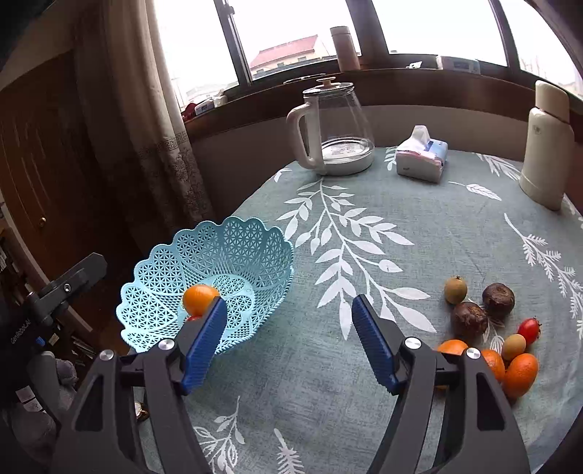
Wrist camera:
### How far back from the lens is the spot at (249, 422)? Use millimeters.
147 millimeters

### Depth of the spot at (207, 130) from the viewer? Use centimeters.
84.3 centimeters

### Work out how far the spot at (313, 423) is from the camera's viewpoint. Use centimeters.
13.7 centimeters

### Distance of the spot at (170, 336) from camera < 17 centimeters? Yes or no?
no

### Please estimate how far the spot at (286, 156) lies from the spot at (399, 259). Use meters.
0.647 meters

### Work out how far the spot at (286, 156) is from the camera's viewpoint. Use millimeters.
785 millimeters

